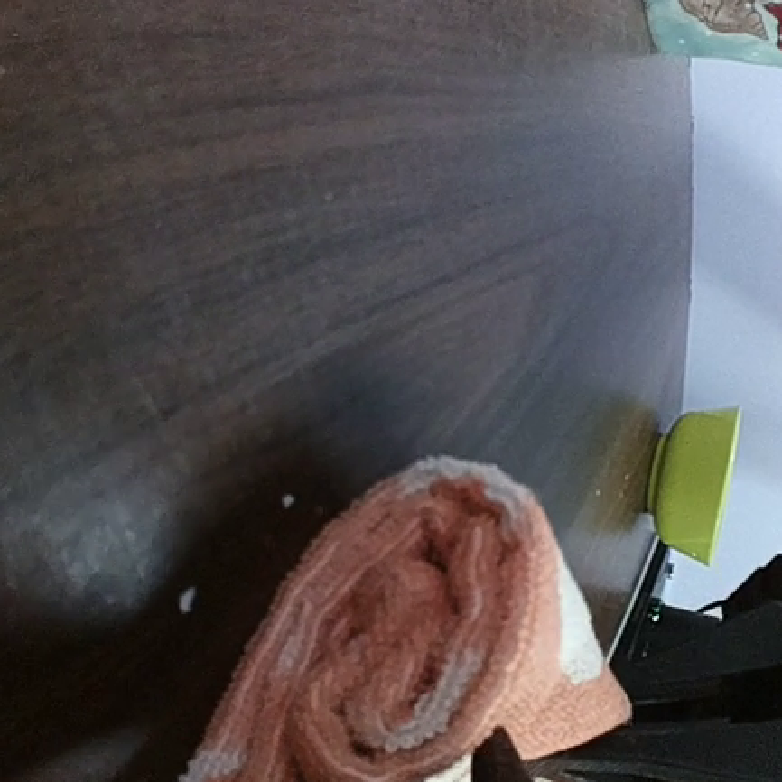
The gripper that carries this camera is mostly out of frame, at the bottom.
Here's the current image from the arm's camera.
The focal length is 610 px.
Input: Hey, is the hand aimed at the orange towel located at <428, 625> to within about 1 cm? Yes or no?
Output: no
